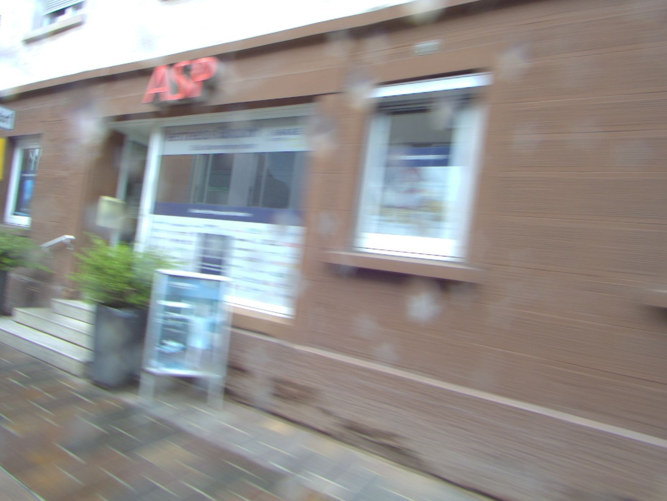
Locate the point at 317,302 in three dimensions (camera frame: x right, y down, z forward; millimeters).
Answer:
(-149, 450, 3667)

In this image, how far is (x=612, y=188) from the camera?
2764 millimetres

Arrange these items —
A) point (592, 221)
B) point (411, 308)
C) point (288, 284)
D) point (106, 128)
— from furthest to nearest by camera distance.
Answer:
point (106, 128) > point (288, 284) > point (411, 308) > point (592, 221)

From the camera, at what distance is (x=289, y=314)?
13.2ft

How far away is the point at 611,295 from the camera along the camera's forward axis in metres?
2.69

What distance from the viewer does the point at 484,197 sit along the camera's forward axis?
3.10 m

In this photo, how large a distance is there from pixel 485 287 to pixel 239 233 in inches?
101

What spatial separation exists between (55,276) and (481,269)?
554cm

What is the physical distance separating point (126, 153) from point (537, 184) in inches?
215

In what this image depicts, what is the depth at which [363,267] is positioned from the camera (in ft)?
11.2

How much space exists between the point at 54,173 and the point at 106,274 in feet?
10.9

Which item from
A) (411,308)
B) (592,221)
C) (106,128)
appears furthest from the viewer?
(106,128)

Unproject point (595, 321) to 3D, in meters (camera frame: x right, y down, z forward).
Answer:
(1.65, 0.44, 2.70)

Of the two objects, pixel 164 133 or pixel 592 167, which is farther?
pixel 164 133

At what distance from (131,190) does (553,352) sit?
6.25 meters

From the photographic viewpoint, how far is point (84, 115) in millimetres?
5535

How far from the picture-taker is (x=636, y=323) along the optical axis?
2622 mm

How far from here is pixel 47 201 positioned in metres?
5.81

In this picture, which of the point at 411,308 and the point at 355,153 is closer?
the point at 411,308

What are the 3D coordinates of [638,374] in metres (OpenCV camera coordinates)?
(1.84, 0.72, 2.59)

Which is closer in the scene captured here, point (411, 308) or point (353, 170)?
point (411, 308)

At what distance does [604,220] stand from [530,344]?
90 centimetres

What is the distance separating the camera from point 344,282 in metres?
3.57
